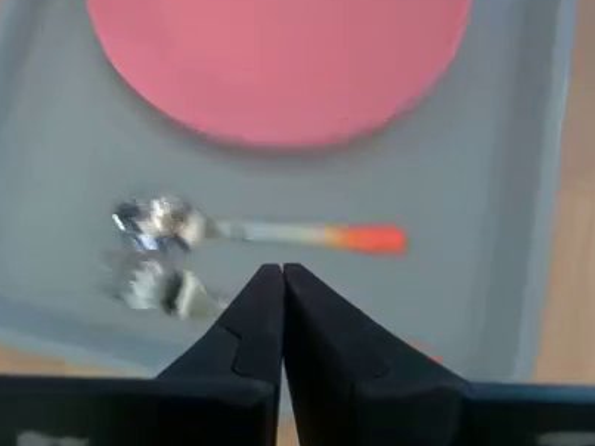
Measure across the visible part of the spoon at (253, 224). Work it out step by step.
Physical size ≈ 17.2 cm
Endpoints: (115, 223), (394, 226)
Apparent size = sqrt((394 - 115)^2 + (226 - 223)^2) = 279 px
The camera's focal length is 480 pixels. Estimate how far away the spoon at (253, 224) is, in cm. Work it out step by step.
Depth = focal length * physical size / apparent size = 480 * 17.2 / 279 = 29.6 cm
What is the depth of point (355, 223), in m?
0.295
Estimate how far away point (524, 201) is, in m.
0.296
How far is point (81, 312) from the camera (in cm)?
28.3
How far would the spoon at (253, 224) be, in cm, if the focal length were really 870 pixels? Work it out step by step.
Depth = focal length * physical size / apparent size = 870 * 17.2 / 279 = 53.6 cm
